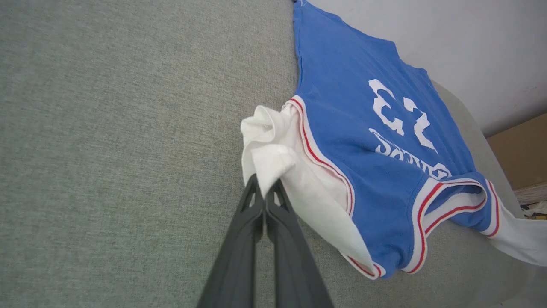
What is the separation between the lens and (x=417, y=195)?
0.717 feet

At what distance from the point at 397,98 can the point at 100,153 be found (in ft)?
1.132

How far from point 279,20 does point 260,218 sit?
0.280 m

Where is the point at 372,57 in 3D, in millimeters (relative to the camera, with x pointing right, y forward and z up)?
(158, 328, 142)

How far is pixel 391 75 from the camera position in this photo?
329mm

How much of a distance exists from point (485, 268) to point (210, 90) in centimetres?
41.3

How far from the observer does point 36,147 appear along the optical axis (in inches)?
4.58

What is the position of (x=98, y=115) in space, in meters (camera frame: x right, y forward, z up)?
(-0.113, 0.136, 0.021)

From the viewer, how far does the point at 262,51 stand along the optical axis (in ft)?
0.742

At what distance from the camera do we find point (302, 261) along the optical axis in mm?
59

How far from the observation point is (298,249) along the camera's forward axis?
6.3cm

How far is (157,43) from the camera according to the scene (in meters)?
0.174

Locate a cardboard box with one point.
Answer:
(521,150)

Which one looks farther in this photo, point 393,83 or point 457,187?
point 393,83

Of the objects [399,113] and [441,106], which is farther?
[441,106]

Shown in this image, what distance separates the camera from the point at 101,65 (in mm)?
148

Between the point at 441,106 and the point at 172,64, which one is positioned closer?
the point at 172,64

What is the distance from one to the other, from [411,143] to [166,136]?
0.919 ft
